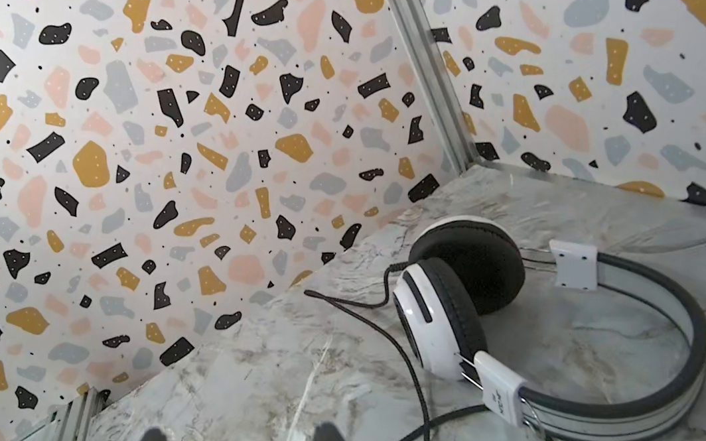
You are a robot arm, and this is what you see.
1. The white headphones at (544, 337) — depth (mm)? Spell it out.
Four hundred fifty-six millimetres.
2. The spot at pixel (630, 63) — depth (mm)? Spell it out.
Five hundred twenty-four millimetres.
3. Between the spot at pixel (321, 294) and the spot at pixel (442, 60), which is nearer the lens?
The spot at pixel (321, 294).
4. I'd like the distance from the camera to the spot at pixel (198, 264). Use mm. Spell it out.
Seven hundred seven millimetres.
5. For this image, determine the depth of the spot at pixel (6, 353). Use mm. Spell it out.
Six hundred ten millimetres.
